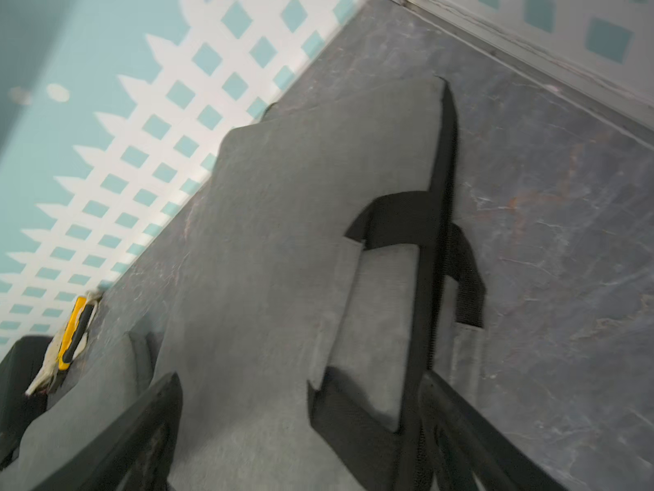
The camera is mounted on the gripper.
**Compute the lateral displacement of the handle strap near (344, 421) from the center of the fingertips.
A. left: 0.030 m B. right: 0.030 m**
B. right: 0.030 m

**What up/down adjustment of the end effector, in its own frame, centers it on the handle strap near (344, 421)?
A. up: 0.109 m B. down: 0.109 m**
B. down: 0.109 m

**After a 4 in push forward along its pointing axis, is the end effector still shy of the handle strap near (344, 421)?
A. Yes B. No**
B. No

